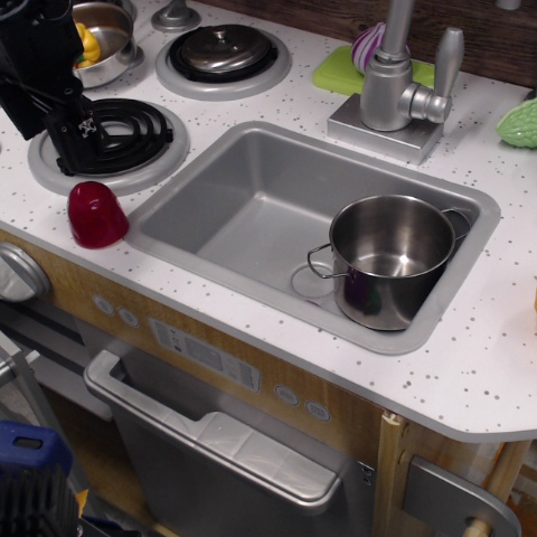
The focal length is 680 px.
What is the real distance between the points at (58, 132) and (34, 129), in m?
0.076
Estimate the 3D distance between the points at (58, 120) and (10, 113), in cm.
7.1
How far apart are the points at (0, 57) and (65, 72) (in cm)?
3.7
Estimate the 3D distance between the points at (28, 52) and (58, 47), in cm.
2.0
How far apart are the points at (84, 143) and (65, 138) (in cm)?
2.6
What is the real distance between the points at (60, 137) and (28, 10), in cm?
7.4
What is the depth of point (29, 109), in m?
0.466
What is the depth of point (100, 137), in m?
0.443
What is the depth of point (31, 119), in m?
0.472
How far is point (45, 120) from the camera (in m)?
0.415
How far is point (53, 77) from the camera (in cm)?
41.1
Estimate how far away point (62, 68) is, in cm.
41.6
